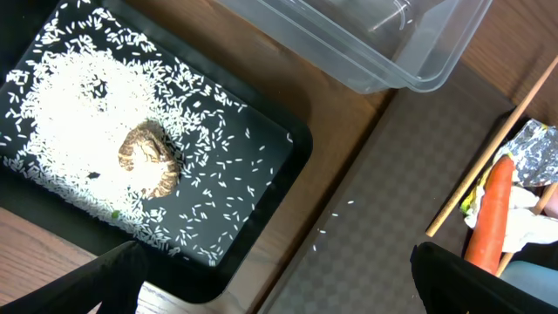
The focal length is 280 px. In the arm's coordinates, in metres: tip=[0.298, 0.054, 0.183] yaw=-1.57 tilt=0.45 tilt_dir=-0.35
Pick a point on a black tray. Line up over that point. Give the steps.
Black tray: at (296, 161)
Where the gripper would land: (248, 184)
Gap right in the image ≈ 0.048 m
Gap up in the image ≈ 0.023 m
Image right, in the arm's axes = (cos(yaw), sin(yaw)) = (cos(-1.57), sin(-1.57)) = (0.001, -1.000)
Image up, in the arm's axes = (-sin(yaw), cos(yaw)) = (1.000, 0.001)
Move = gap right × image right + gap up × image up = 0.048 × (0.001, -1.000) + 0.023 × (1.000, 0.001) = (0.023, -0.048) m
New position = tip + move = (0.298, 0.054) + (0.023, -0.048) = (0.321, 0.006) m
Length of the move = √(0.023² + (-0.048)²) = 0.053 m
Lined up already (within 0.02 m)? 0.053 ≥ 0.02, so no
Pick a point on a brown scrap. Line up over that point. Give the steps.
Brown scrap: at (150, 159)
Where the gripper would land: (248, 184)
Gap right in the image ≈ -0.086 m
Gap up in the image ≈ 0.026 m
Image right, in the arm's axes = (cos(yaw), sin(yaw)) = (cos(-1.57), sin(-1.57)) = (0.001, -1.000)
Image up, in the arm's axes = (-sin(yaw), cos(yaw)) = (1.000, 0.001)
Move = gap right × image right + gap up × image up = -0.086 × (0.001, -1.000) + 0.026 × (1.000, 0.001) = (0.026, 0.086) m
New position = tip + move = (0.298, 0.054) + (0.026, 0.086) = (0.324, 0.140) m
Length of the move = √(0.026² + 0.086²) = 0.090 m
Lined up already (within 0.02 m)? 0.090 ≥ 0.02, so no
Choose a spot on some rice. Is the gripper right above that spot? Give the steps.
Rice: at (61, 114)
Where the gripper would land: (248, 184)
Gap right in the image ≈ -0.169 m
Gap up in the image ≈ 0.064 m
Image right, in the arm's axes = (cos(yaw), sin(yaw)) = (cos(-1.57), sin(-1.57)) = (0.001, -1.000)
Image up, in the arm's axes = (-sin(yaw), cos(yaw)) = (1.000, 0.001)
Move = gap right × image right + gap up × image up = -0.169 × (0.001, -1.000) + 0.064 × (1.000, 0.001) = (0.064, 0.169) m
New position = tip + move = (0.298, 0.054) + (0.064, 0.169) = (0.362, 0.223) m
Length of the move = √(0.064² + 0.169²) = 0.181 m
Lined up (within 0.02 m)? 0.181 ≥ 0.02, so no
